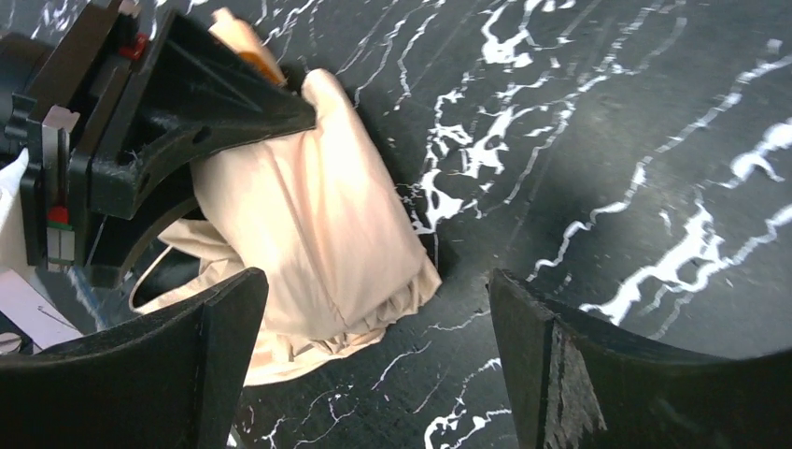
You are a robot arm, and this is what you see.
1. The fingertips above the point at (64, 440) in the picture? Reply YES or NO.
YES
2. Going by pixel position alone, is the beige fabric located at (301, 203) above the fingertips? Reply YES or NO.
YES
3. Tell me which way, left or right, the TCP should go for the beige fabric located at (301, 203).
left
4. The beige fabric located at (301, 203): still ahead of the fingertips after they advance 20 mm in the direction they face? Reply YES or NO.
YES
